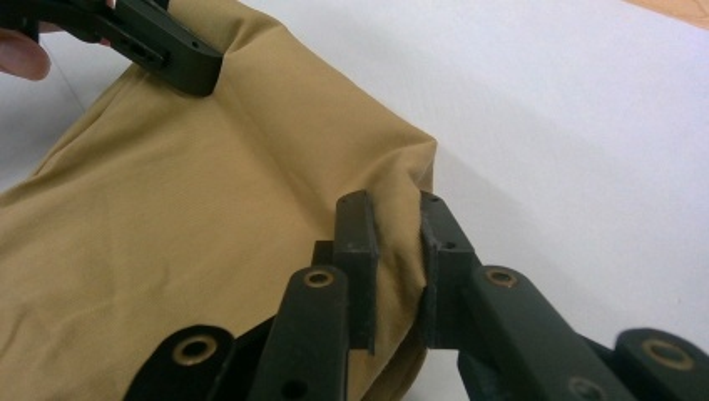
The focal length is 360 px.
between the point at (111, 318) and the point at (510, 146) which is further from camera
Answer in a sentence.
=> For the point at (111, 318) versus the point at (510, 146), the deeper object is the point at (510, 146).
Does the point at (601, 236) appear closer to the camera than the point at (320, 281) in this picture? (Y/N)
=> N
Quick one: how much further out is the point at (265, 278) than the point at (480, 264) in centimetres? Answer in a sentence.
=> Compared with the point at (480, 264), the point at (265, 278) is farther from the lens by 5.1 cm.
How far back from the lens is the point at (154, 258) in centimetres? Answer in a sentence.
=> The z-distance from the camera to the point at (154, 258) is 13.9 cm.
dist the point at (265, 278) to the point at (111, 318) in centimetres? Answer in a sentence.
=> The segment joining the point at (265, 278) and the point at (111, 318) has a length of 5.6 cm.
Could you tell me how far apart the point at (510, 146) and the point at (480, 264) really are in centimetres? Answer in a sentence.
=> The 3D distance between the point at (510, 146) and the point at (480, 264) comes to 12.5 cm.
